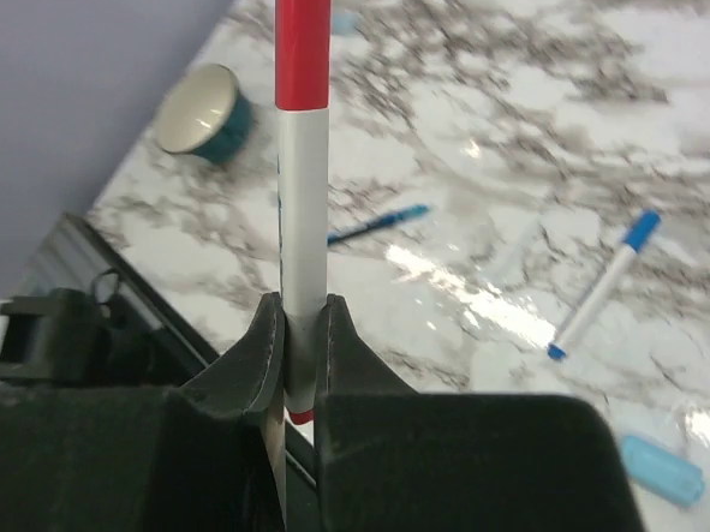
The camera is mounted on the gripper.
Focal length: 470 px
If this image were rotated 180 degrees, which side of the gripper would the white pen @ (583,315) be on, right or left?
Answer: left
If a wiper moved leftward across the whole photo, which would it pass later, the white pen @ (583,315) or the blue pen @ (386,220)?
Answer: the blue pen
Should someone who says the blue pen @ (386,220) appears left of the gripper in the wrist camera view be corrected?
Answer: yes
